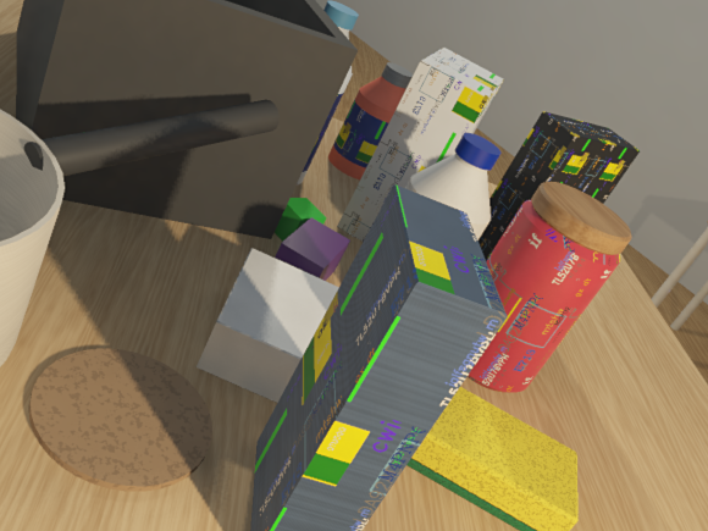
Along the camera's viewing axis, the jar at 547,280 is 535 mm out.
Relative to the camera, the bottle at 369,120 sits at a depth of 782 mm.
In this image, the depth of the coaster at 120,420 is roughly 396 mm.
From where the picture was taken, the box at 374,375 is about 304 mm away.
